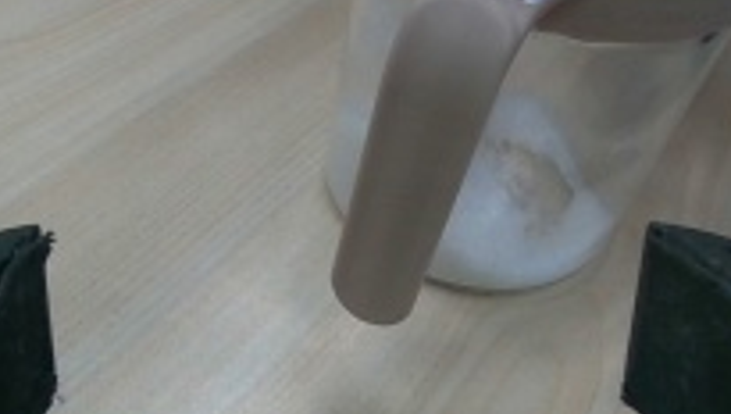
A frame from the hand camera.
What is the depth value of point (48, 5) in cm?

I'd say 24.4 centimetres.

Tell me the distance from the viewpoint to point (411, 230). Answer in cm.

I'd say 13.6 centimetres.

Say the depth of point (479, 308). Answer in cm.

Point (479, 308) sits about 19.1 centimetres away.

